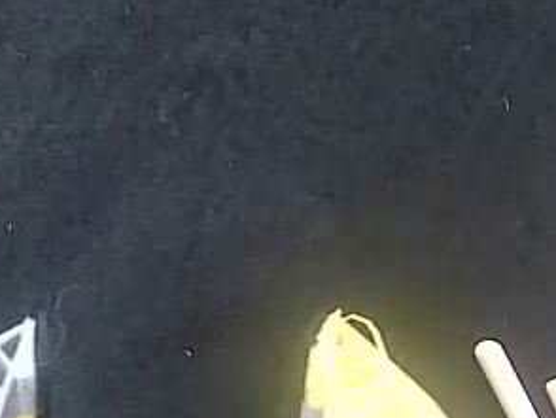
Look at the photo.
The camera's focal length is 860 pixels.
| farther item, the point at 468,50 vs the point at 142,405 | The point at 468,50. |
| distance from camera to the point at 507,214 | 20.0 cm. |
| z offset the point at 140,390 from the point at 360,405 | 5.7 cm. |
| the point at 76,362 camera depth | 17.0 cm. |
| distance from camera to the point at 33,95 | 17.2 cm. |
